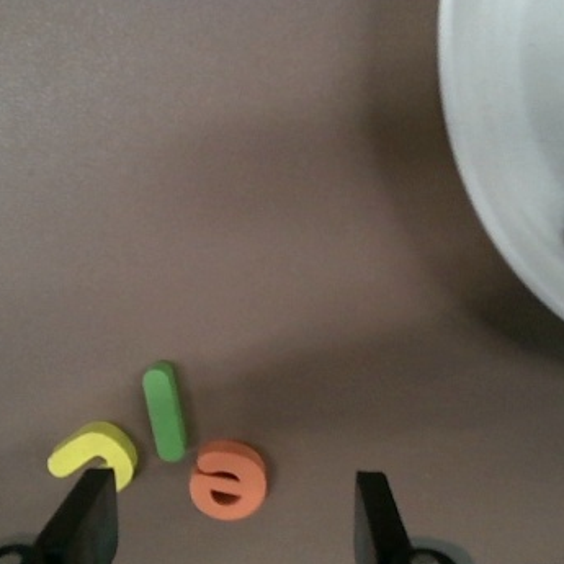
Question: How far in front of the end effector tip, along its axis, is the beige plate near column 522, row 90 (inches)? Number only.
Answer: 1.1

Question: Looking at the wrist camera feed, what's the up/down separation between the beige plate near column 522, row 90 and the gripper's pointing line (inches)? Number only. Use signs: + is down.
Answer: -4.3

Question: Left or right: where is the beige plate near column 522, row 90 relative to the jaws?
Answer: right

